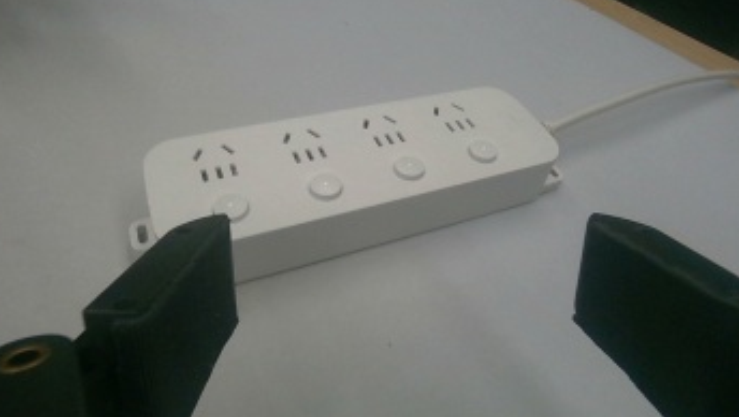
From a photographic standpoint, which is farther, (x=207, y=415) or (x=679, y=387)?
(x=207, y=415)

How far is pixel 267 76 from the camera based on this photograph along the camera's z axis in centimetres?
31.3

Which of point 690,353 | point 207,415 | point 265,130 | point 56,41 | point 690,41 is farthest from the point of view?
point 690,41

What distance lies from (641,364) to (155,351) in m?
0.08

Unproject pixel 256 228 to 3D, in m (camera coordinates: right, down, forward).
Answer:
(-0.046, 0.008, 0.188)

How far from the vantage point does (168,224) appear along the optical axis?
0.602ft

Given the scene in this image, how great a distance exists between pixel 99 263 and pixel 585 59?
0.38 meters

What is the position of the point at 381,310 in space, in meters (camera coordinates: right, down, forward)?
(0.005, 0.045, 0.207)

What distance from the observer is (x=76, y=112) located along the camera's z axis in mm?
264

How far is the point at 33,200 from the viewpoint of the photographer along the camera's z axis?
0.22m

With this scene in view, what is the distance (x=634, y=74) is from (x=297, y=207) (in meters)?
0.32

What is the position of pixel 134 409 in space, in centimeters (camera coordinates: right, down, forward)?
(-3.3, 2.8, 6.4)

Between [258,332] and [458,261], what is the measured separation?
0.10m

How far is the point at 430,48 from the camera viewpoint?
36.6cm

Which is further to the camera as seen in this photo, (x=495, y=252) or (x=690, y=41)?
(x=690, y=41)

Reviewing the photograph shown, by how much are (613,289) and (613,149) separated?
255 millimetres

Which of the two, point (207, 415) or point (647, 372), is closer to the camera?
point (647, 372)

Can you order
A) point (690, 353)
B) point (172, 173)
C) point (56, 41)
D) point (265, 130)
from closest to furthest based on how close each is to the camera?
point (690, 353) < point (172, 173) < point (265, 130) < point (56, 41)

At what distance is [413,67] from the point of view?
1.130ft

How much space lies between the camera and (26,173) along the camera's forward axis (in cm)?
23.0

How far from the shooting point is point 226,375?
179mm

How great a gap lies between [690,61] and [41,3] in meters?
0.52

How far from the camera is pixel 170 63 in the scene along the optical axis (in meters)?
0.31
